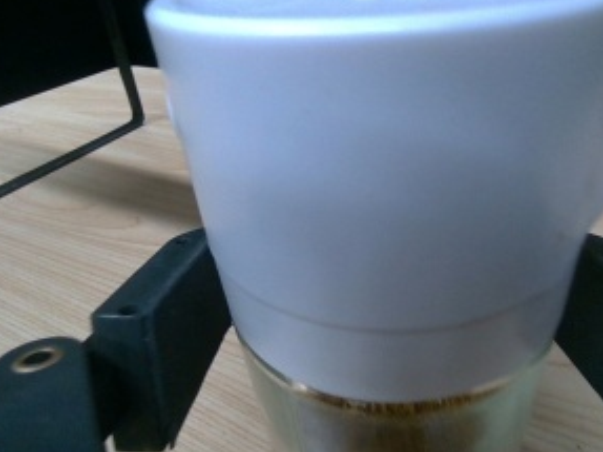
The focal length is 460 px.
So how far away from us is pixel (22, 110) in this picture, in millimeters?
335
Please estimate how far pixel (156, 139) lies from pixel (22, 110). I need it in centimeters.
13.4
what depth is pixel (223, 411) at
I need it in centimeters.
12.1
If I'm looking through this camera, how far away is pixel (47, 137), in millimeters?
285
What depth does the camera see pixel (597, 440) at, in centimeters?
10.0
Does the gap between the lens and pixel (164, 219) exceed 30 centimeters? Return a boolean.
false
